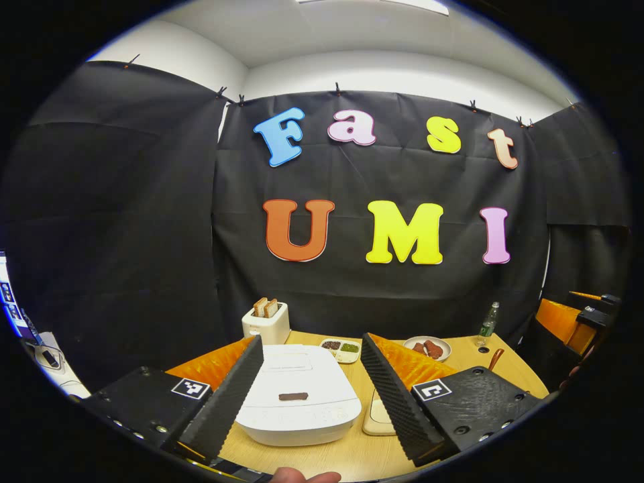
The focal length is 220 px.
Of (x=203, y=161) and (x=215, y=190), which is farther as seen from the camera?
(x=215, y=190)

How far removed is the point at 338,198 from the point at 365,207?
0.123 meters

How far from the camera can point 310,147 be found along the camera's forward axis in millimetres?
907

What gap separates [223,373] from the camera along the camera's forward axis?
0.271 ft

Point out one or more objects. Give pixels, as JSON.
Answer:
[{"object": "rice cooker", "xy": [296, 401]}]

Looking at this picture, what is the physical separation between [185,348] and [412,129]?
5.031ft

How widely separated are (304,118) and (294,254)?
2.478ft

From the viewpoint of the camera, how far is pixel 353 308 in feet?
2.872

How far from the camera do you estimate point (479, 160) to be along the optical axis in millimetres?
764

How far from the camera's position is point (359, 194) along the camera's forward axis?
2.945 ft

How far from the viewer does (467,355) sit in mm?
545

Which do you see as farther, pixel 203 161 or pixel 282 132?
pixel 282 132

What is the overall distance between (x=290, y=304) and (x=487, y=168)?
1.194 meters

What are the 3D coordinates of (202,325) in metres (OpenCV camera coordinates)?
(-0.541, 0.431, 0.791)

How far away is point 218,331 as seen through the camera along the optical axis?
872 mm

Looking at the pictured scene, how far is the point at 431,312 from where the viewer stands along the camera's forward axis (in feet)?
2.730

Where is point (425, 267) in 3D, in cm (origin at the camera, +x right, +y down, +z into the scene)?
(45.2, 13.0, 85.2)
